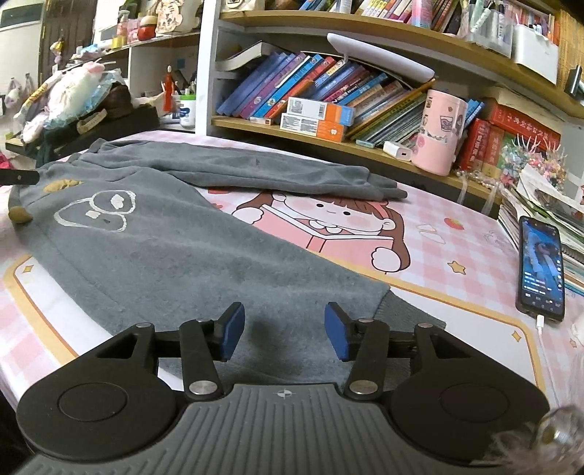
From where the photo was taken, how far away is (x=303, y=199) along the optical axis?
1.203ft

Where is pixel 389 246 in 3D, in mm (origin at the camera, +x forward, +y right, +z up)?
(289, 120, -4)

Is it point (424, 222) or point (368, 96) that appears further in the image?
point (368, 96)

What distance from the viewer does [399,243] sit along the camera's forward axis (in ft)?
0.979

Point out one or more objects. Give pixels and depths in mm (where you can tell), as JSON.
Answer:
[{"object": "white cable", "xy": [539, 327]}, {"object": "bookshelf", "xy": [365, 146], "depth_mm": 555}, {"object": "phone", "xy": [542, 270]}, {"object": "table", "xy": [456, 249], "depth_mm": 308}, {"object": "pink cup", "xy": [442, 135], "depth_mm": 421}, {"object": "cartoon girl", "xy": [329, 227], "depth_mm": 310}]

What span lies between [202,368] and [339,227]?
27.0cm

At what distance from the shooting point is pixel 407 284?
23.7cm

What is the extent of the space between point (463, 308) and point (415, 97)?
0.478m

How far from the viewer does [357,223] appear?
0.328 m

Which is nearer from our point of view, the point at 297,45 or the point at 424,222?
the point at 424,222

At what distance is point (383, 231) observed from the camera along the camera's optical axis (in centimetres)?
31.8

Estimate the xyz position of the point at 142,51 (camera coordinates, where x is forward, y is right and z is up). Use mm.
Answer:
(712, -509, 699)

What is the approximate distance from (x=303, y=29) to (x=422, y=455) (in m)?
0.760

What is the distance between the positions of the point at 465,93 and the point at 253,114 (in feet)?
1.809

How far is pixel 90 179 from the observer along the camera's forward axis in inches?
13.10

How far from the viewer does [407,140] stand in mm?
530

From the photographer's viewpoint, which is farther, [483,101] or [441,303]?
[483,101]

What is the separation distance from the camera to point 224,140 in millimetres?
606
